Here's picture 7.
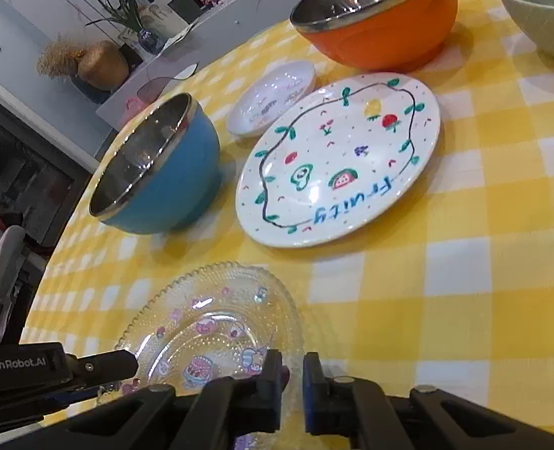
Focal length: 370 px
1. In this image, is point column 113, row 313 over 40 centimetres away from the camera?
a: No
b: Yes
a: No
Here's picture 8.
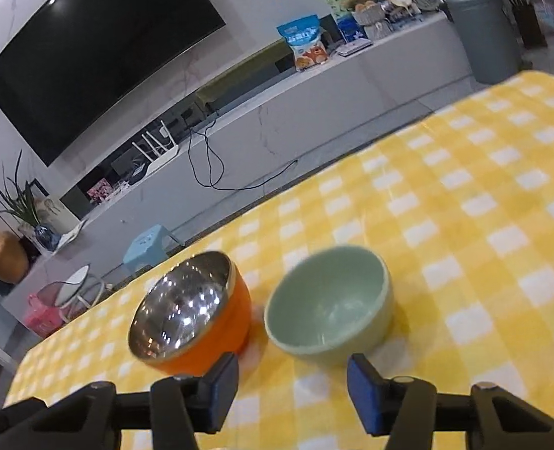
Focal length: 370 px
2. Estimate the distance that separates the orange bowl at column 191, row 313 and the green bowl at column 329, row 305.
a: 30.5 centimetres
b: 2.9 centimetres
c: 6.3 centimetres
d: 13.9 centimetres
d: 13.9 centimetres
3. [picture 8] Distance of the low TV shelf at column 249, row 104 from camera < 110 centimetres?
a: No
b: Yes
a: No
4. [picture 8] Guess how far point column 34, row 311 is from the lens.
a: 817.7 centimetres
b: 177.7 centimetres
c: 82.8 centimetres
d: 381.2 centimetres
b: 177.7 centimetres
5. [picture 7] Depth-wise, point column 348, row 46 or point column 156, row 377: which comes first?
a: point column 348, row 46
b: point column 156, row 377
b: point column 156, row 377
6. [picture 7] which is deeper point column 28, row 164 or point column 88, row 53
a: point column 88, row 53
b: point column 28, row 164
b: point column 28, row 164
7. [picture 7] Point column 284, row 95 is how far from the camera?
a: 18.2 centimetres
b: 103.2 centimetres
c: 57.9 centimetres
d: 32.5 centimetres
d: 32.5 centimetres
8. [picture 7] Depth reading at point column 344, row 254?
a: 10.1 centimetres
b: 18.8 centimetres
b: 18.8 centimetres
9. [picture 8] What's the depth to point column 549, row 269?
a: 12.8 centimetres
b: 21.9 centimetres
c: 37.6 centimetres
b: 21.9 centimetres
